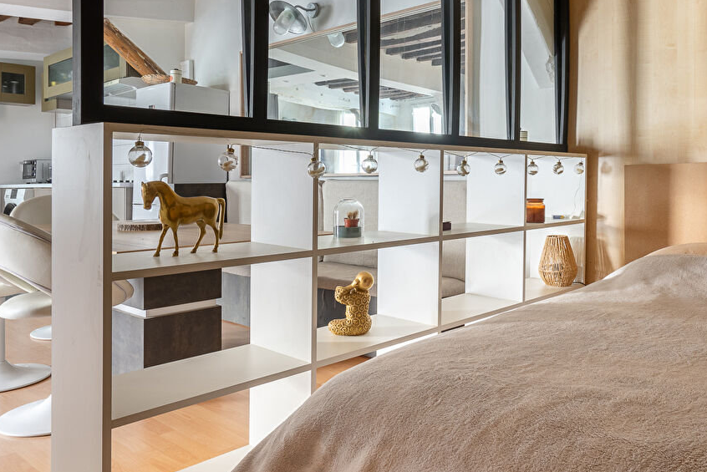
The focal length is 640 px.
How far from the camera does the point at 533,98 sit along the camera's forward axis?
3107mm

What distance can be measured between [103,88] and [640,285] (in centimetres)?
180

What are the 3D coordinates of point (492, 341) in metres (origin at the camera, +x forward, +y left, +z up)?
(1.52, -0.34, -0.25)

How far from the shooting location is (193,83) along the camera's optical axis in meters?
2.04

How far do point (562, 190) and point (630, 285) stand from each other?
4.03ft

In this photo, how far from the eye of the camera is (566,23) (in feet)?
10.4

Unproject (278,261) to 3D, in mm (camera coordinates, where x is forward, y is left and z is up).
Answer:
(2093, 231, -78)

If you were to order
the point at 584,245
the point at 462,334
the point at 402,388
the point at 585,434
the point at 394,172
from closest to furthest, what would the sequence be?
the point at 585,434 → the point at 402,388 → the point at 462,334 → the point at 394,172 → the point at 584,245

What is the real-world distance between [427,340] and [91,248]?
0.83 metres

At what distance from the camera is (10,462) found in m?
2.43

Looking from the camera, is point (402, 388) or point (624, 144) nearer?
point (402, 388)

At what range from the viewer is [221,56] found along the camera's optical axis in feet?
6.86

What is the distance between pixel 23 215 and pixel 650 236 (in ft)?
9.67

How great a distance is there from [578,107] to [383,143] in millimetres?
1472

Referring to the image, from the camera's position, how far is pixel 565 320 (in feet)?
5.63

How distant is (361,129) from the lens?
7.65 feet

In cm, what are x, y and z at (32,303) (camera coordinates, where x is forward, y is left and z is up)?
(294, 137, -28)

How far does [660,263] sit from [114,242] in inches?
76.0

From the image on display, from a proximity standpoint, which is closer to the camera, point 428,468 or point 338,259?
point 428,468

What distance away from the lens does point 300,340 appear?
208 centimetres

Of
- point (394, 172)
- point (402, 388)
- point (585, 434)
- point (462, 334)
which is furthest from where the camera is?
point (394, 172)

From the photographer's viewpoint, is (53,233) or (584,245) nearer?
(53,233)

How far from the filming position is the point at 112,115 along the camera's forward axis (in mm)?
1689
